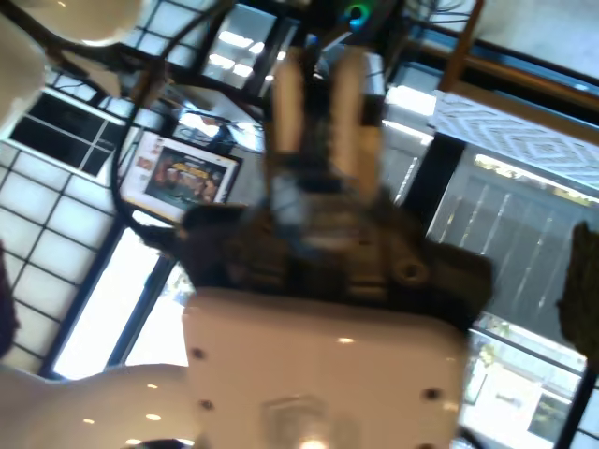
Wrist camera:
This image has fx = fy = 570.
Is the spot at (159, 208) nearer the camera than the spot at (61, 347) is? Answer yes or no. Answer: yes
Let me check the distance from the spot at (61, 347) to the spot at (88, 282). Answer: 1.2 ft
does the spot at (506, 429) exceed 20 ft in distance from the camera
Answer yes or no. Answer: no
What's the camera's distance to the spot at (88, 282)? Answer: 8.5 ft
